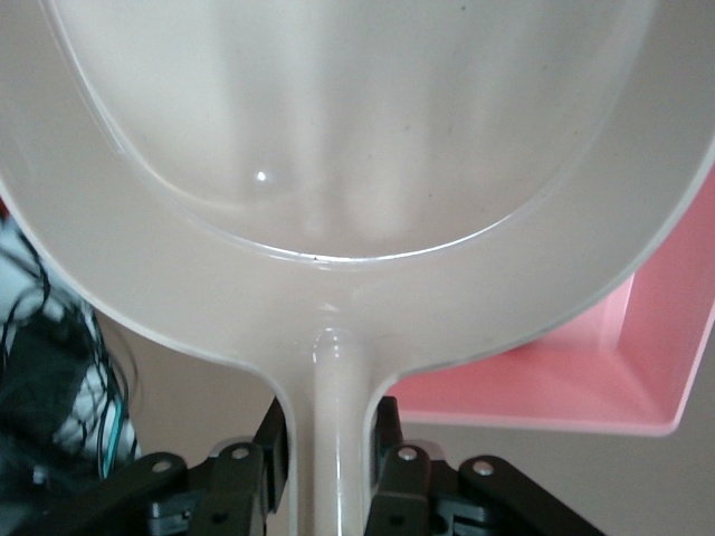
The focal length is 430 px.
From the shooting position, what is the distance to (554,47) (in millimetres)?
141

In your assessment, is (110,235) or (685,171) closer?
(685,171)

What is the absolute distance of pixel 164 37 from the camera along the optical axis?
0.495 feet

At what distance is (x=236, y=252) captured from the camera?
0.171 meters

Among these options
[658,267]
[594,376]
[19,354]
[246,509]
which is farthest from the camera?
[19,354]

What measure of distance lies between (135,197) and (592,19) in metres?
0.168

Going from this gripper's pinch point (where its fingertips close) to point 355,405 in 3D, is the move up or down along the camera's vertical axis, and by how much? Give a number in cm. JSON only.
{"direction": "up", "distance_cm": 2.2}

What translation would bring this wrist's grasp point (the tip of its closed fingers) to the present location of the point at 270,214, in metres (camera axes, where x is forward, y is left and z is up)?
(0.010, 0.026, 0.085)

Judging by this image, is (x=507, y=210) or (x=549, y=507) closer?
(x=549, y=507)

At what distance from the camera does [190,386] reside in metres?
0.545

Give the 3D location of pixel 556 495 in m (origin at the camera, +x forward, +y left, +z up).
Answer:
(0.535, -0.244, -0.278)

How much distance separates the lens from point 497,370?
41.7cm

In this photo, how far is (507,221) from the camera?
158 mm

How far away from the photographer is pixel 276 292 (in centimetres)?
16.0

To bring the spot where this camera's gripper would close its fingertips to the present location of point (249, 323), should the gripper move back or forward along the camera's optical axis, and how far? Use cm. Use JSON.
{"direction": "back", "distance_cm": 1.9}

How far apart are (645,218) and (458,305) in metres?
0.057

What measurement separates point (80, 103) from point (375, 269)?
0.122 m

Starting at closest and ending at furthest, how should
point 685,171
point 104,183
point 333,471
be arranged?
1. point 685,171
2. point 333,471
3. point 104,183

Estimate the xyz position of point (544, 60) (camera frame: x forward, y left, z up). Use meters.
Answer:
(0.143, -0.061, 0.071)

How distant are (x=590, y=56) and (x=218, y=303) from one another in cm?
14.7

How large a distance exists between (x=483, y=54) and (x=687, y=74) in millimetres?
59

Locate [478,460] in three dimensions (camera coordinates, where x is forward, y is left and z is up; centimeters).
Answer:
(11.2, -3.0, -4.9)

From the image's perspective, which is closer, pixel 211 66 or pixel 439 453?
pixel 439 453

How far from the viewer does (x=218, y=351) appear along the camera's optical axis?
0.430ft

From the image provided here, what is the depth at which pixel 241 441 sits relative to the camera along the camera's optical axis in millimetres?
125

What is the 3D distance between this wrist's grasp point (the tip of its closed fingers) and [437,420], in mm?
235

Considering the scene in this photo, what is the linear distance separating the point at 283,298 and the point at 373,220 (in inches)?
1.83
